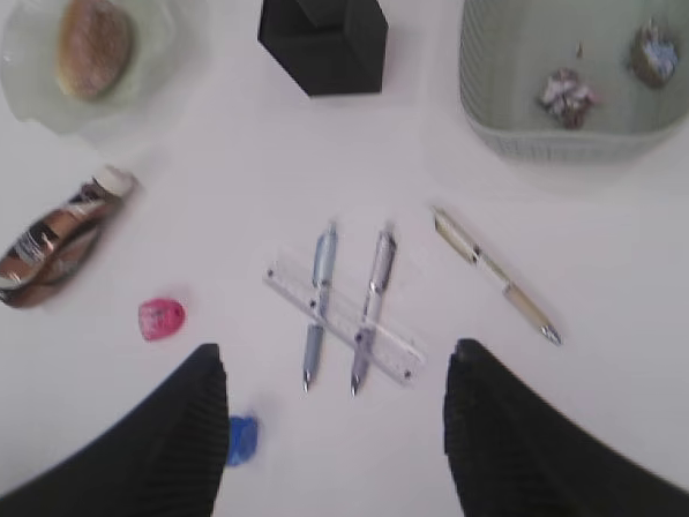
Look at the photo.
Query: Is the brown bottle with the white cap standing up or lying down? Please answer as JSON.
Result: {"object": "brown bottle with white cap", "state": "lying down"}
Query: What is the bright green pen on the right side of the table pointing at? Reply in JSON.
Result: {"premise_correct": false, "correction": "The pen on the right is gold or beige, not bright green", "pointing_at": "no particular object; it lies diagonally on the bare table"}
Query: Tell me which of the ruler seen at [341, 321] and pixel [51, 55] sits nearer to the lens. Use a full sentence.
Result: Looking at the ruler seen at [341, 321] and pixel [51, 55], the camera sits closer to the ruler seen at [341, 321].
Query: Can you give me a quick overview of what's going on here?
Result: A gripper with two dark fingers is held over a white tabletop scattered with small items. Several pens and a clear ruler lie around the middle, with a brown bottle and small pink and blue objects toward the left. Along the top are a pale bowl holding a brown item, a black box-like object and a grayish-green bin with crumpled pieces inside.
